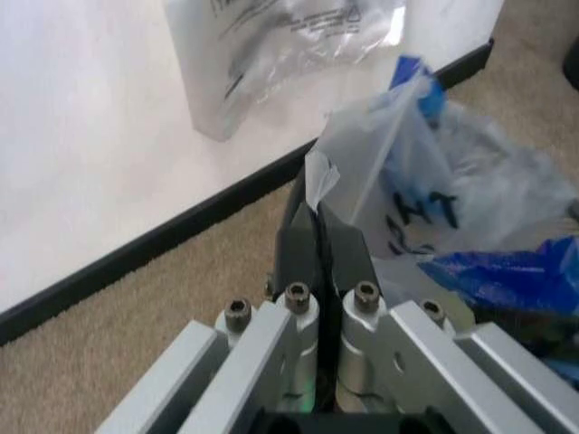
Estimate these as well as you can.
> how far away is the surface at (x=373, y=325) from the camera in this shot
about 3.4 inches
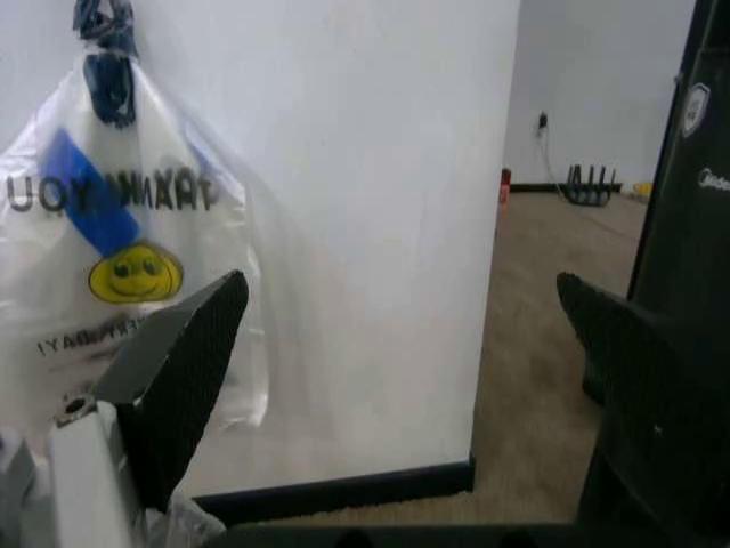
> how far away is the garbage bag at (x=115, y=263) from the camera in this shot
about 18.5 inches
